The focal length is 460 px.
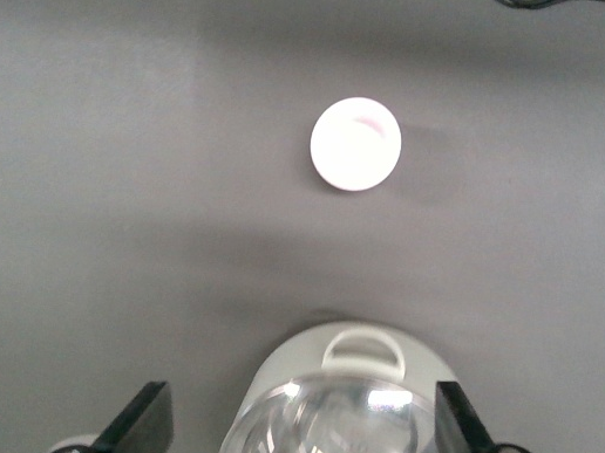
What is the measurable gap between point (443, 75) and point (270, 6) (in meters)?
0.19

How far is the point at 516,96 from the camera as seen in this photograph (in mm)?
439

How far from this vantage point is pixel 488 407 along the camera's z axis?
494 millimetres

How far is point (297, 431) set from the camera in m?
0.50

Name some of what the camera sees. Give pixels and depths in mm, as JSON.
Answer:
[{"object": "white pot", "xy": [338, 436], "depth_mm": 505}]

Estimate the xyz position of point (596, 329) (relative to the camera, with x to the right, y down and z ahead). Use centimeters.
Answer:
(31.2, 10.9, 46.0)

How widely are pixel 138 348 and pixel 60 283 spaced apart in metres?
0.12

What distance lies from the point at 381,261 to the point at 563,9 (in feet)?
0.99

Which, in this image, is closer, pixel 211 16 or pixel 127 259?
pixel 211 16

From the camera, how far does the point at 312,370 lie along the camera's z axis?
39.0 centimetres

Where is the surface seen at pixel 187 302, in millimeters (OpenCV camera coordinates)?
(-134, 89, 533)

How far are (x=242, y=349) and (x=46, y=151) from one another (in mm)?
319

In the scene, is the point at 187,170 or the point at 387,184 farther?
the point at 187,170

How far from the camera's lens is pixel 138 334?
0.55m

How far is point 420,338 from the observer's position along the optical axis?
1.623ft

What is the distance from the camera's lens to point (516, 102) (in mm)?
440

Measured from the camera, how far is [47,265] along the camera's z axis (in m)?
0.56

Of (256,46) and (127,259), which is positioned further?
(127,259)
